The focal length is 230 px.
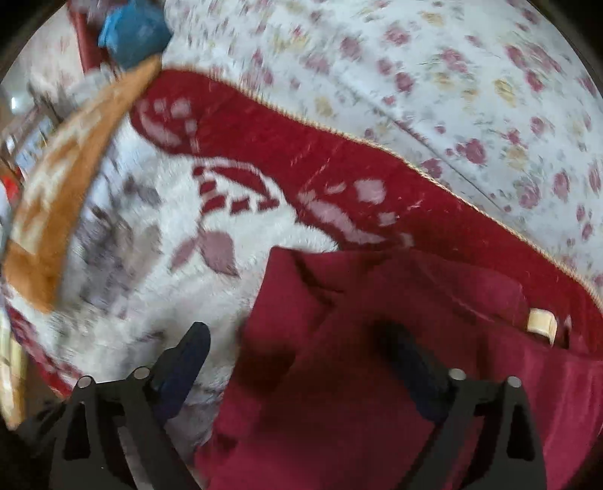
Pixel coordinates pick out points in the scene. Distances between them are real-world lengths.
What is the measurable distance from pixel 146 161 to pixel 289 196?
0.170 meters

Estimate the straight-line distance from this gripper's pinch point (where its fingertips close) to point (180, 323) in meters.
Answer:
0.097

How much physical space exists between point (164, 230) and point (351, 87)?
0.254m

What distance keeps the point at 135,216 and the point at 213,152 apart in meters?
0.117

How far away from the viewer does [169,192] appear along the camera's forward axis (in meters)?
0.226

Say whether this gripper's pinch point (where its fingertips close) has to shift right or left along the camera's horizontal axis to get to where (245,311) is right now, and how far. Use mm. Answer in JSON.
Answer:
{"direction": "left", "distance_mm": 34}

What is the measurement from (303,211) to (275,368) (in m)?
0.126

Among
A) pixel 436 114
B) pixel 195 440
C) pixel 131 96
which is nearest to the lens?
pixel 195 440

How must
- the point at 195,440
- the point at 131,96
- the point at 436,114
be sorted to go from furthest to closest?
the point at 131,96, the point at 436,114, the point at 195,440

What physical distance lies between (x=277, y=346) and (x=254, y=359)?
0.049ft

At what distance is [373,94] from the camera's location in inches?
7.38

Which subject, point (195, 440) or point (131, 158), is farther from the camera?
point (131, 158)

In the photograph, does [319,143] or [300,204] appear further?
[319,143]

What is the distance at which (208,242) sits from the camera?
19.8cm

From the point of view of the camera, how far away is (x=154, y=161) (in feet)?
0.679

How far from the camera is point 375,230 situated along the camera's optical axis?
17.4 cm

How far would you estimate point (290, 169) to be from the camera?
0.228 m

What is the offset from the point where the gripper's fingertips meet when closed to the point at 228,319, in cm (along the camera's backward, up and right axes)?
(-1.6, -0.3, -4.7)

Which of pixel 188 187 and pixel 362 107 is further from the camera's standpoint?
pixel 188 187

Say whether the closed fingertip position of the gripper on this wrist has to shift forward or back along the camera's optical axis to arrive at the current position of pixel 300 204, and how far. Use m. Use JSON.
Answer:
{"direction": "forward", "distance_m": 0.072}

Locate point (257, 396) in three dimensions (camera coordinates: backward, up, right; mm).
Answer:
(-105, -71, -21)

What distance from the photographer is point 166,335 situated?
0.508 feet

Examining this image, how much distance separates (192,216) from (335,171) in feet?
0.503

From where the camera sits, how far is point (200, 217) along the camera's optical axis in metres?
0.219

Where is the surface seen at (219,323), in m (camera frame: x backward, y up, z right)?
(-0.147, -0.043, -0.053)

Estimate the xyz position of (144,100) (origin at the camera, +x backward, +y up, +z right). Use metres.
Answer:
(-0.199, 0.209, -0.201)

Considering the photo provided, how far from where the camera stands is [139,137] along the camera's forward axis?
0.642ft
